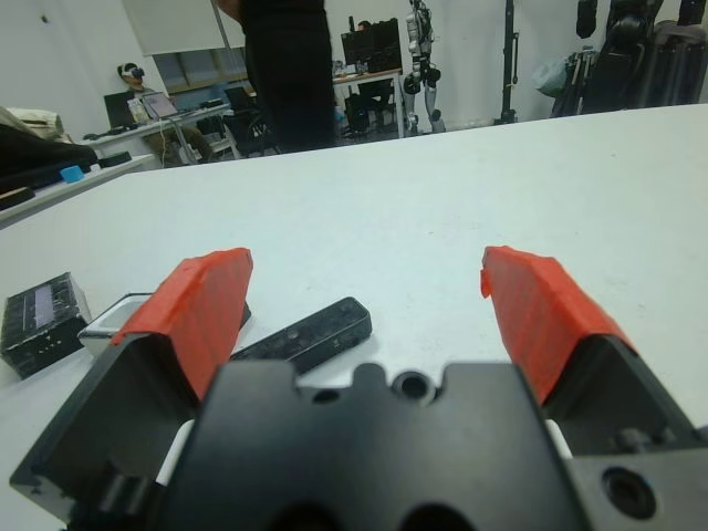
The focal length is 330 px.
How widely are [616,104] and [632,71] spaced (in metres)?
0.156

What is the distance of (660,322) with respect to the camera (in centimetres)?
16.9

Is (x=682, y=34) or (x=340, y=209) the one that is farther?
(x=682, y=34)

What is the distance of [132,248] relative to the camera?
0.402 meters

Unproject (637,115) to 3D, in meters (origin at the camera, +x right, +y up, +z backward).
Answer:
(0.458, 0.287, -0.544)

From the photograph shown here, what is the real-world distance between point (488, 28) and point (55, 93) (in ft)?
11.436

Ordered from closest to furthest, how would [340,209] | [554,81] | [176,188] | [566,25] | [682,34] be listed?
[340,209], [176,188], [682,34], [554,81], [566,25]

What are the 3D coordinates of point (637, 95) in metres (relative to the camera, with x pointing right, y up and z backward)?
(1.349, 0.945, -1.596)

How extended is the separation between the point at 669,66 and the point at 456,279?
2.070 meters

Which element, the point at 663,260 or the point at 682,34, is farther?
the point at 682,34

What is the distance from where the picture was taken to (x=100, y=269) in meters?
0.367

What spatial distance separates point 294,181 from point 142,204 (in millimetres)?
279

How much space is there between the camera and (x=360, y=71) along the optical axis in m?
3.014

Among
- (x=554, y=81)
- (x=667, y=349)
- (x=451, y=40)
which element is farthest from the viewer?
(x=451, y=40)

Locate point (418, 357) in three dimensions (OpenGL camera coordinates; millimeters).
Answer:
(29, -39, -180)

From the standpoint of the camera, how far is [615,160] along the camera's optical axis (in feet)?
1.254

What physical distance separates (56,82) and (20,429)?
3.464m

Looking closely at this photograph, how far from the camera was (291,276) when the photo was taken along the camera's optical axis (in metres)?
0.285

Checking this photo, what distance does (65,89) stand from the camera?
245.6cm

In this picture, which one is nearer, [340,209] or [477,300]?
[477,300]

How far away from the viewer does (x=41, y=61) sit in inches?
90.34

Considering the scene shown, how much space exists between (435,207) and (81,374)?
333mm

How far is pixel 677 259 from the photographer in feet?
0.687
